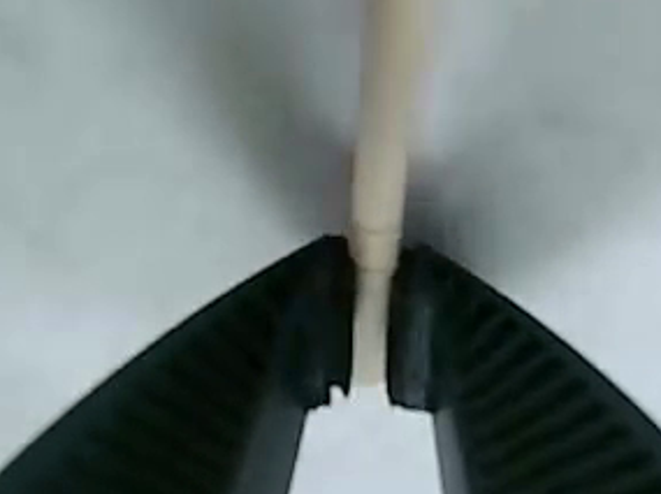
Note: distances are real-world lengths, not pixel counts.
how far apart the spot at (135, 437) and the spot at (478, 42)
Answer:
5.3 centimetres
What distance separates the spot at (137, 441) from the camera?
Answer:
10.1 centimetres
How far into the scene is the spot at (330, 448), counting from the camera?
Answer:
16.5 centimetres
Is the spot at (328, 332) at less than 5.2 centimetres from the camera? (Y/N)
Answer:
N
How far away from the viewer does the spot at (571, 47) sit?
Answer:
10.9 centimetres
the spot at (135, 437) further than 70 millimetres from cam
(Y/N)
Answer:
Y
